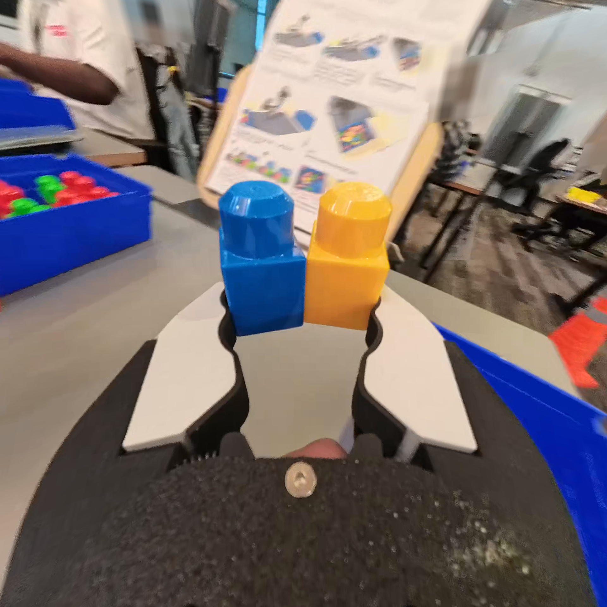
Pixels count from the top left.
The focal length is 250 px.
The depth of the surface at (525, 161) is 125 cm.
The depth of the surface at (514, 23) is 412 cm.
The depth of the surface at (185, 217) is 62 cm.
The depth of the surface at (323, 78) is 38 cm.
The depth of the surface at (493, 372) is 32 cm.
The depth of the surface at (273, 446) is 28 cm.
